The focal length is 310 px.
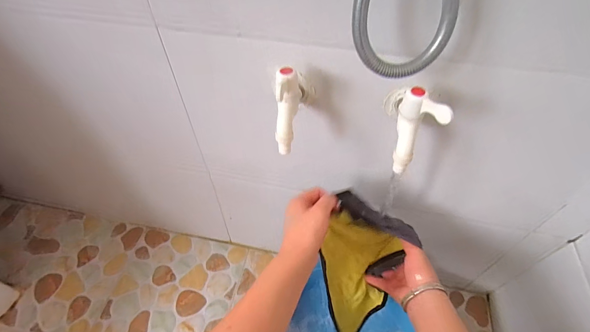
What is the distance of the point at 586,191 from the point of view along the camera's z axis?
0.448 m

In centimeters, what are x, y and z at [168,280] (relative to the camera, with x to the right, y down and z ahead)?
(-32.0, 29.0, 78.2)

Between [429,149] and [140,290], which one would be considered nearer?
[429,149]

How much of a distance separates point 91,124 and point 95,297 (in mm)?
459

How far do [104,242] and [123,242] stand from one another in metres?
0.053

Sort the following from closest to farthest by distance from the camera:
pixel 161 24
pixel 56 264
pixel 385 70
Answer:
1. pixel 385 70
2. pixel 161 24
3. pixel 56 264

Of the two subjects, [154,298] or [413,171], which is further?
[154,298]

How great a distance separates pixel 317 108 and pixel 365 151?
0.387 ft

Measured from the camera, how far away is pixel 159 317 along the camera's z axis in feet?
2.407

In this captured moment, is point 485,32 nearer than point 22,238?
Yes

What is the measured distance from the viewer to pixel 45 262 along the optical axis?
2.689ft

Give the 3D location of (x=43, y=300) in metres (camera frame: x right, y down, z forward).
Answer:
(-0.619, 0.331, 0.760)

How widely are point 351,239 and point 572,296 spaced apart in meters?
0.385

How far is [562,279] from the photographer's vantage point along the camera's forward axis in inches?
21.11

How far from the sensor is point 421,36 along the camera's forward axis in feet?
1.046

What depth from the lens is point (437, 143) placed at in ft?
1.415

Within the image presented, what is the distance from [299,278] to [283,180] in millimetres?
264

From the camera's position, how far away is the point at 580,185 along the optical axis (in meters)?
0.449

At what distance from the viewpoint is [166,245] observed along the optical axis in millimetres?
845

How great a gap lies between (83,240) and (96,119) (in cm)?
34.1

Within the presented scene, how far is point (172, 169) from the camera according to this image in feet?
3.255

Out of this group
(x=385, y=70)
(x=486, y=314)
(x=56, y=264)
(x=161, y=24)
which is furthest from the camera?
(x=56, y=264)

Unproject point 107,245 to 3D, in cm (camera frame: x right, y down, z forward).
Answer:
(-51.5, 21.7, 84.7)
